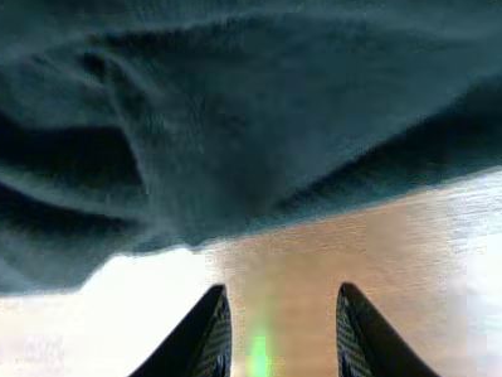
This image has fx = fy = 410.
* **tool-frame planar fingertip move to the dark cloth at (164, 90):** Left 2.9 centimetres and up 4.4 centimetres
